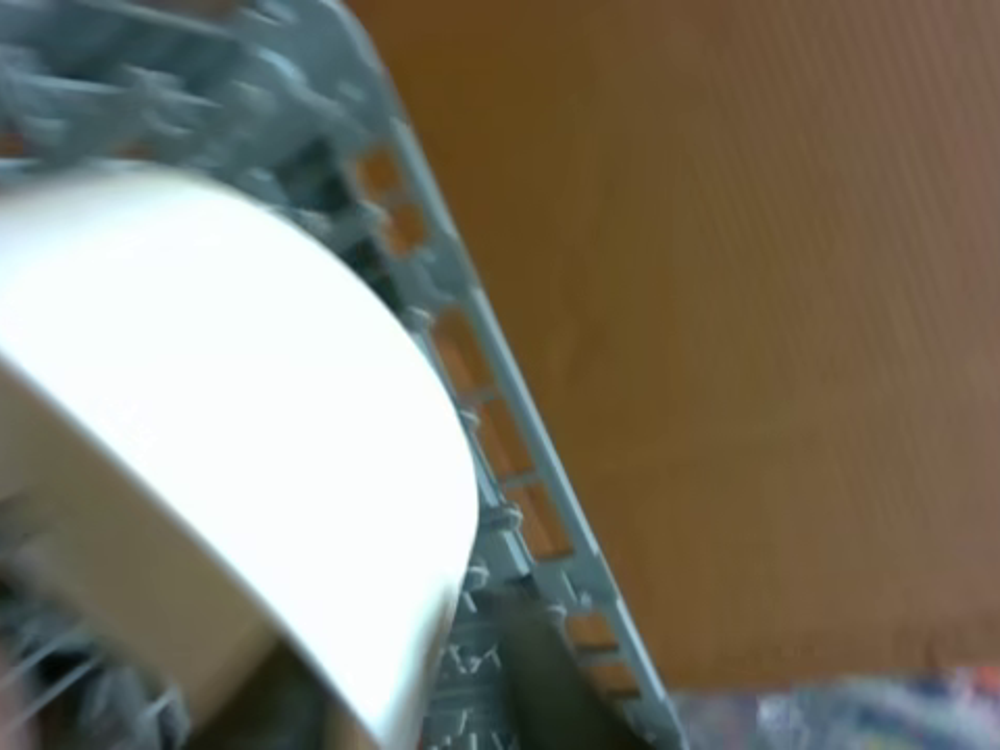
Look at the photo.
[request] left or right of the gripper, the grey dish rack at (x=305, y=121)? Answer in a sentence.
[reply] With the gripper as reference, the grey dish rack at (x=305, y=121) sits to the left.
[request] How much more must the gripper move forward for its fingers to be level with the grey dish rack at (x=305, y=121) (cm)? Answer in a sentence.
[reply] In the gripper's forward direction, the gap from the tips to the grey dish rack at (x=305, y=121) measures 30.9 cm.
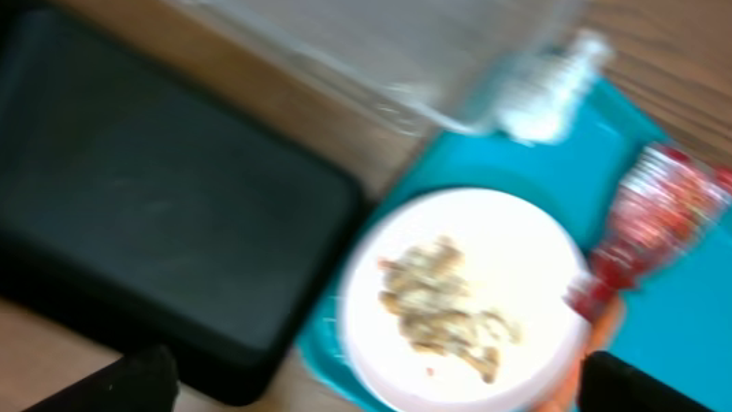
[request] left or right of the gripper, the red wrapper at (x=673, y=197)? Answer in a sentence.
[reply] With the gripper as reference, the red wrapper at (x=673, y=197) sits to the right.
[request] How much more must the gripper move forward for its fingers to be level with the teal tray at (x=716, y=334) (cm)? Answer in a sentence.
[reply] In the gripper's forward direction, the gap from the tips to the teal tray at (x=716, y=334) measures 21.8 cm.
